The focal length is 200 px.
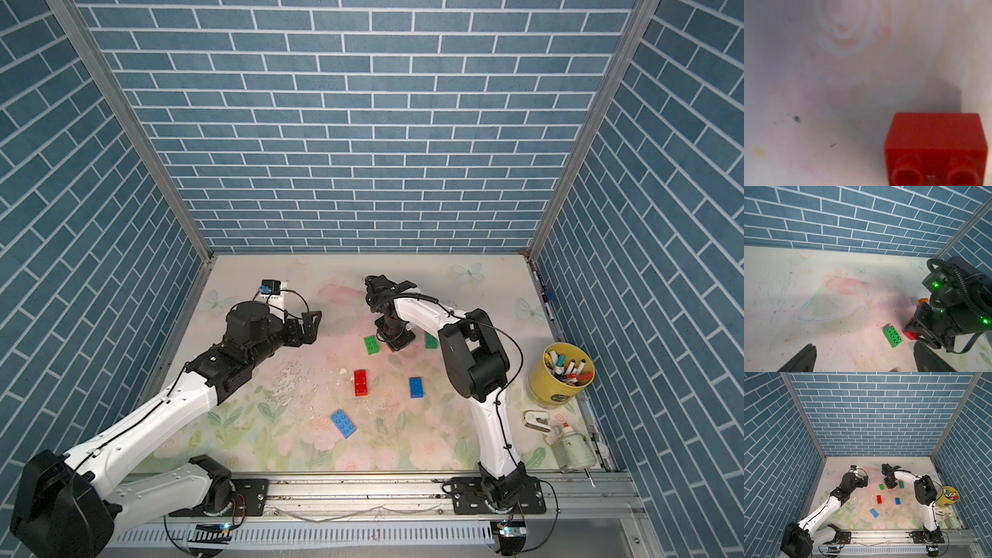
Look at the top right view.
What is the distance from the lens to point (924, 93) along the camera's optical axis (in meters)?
0.09

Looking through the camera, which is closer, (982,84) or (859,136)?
(982,84)

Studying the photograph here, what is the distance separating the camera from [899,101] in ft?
0.30

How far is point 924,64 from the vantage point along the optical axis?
81mm

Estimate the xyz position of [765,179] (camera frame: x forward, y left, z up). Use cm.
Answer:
(14.0, 5.6, -4.7)

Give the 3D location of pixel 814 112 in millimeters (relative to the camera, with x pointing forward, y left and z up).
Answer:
(110, 24, -9)

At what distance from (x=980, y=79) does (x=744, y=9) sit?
10.0 cm

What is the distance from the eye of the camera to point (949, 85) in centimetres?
8.0

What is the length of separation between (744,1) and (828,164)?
0.08m

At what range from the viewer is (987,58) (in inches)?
2.78

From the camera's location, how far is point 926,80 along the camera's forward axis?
83 millimetres

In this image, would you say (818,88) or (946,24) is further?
(818,88)

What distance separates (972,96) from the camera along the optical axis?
7.8 cm

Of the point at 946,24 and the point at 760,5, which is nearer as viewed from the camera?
the point at 946,24

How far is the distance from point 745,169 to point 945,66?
0.13 meters

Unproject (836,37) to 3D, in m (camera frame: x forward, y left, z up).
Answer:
(0.092, 0.011, 0.021)

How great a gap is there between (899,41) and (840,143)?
0.06m

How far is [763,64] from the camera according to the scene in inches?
4.33

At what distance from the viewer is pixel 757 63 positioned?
11.1 cm

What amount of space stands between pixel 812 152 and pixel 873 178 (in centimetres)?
3.4

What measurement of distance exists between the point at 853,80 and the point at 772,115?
0.05m
